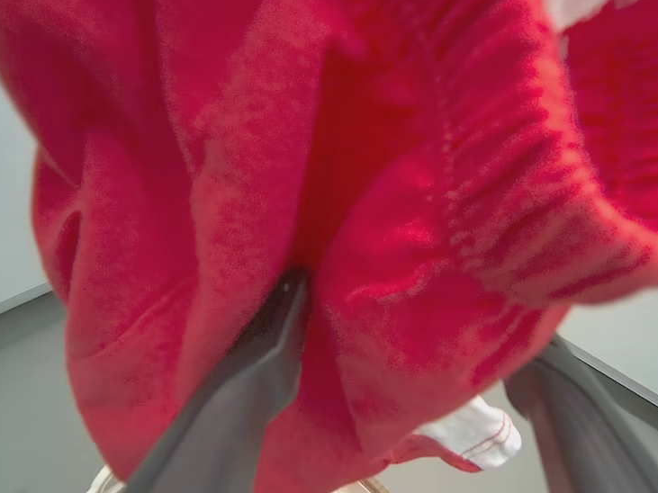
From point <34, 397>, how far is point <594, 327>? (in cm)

About 82.0 cm, straight-line.

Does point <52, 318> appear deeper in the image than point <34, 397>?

yep

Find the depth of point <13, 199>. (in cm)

About 59.3 cm.

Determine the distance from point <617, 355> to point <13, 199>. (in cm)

Roughly 88.3 cm.

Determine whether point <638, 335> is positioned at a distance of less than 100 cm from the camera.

yep

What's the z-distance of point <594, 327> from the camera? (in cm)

It's about 65.1 cm away.

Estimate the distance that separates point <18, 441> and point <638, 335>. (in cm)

They're about 86.2 cm apart.

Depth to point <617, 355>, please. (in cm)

Roughly 64.5 cm from the viewpoint.

